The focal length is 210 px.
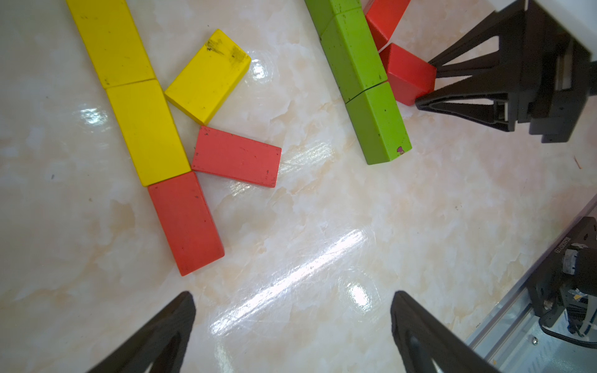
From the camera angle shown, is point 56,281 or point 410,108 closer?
point 56,281

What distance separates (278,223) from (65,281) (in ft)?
0.449

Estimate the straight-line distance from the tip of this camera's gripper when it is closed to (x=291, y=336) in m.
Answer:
0.108

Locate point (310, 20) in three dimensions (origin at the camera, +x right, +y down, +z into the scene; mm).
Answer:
(14, -139, 190)

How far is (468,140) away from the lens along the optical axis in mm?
257

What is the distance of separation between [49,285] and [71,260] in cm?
1.7

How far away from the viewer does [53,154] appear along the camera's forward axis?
12.8 centimetres

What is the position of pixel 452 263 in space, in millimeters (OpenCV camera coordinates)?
(182, 88, 241)

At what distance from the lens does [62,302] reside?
0.414ft

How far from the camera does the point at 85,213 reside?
0.432 feet

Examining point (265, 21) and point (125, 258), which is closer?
point (125, 258)

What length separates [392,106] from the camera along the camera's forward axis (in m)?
0.183

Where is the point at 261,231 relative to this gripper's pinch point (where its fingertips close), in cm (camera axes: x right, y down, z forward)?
(-2.7, -1.3, 7.5)

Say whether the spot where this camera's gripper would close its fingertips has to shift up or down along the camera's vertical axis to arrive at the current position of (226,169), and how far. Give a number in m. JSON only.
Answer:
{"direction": "up", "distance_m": 0.060}

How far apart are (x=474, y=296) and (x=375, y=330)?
148 mm

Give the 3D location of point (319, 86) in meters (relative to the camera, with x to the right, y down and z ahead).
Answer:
(0.023, -0.083, 0.191)

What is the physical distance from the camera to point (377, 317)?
20.5 centimetres

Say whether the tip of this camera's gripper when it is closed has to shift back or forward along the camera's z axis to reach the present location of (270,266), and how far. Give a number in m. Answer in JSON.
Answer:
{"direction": "forward", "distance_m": 0.076}

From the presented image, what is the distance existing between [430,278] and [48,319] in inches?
12.43

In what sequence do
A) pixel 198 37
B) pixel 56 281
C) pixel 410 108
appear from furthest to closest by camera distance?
1. pixel 410 108
2. pixel 198 37
3. pixel 56 281

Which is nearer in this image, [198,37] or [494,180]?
[198,37]

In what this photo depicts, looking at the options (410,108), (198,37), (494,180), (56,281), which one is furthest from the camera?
(494,180)

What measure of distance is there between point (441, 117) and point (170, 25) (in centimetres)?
27.9

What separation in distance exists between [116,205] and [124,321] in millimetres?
71

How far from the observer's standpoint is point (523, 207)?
291mm

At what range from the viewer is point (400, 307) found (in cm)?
8.8

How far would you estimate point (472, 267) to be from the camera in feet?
0.828
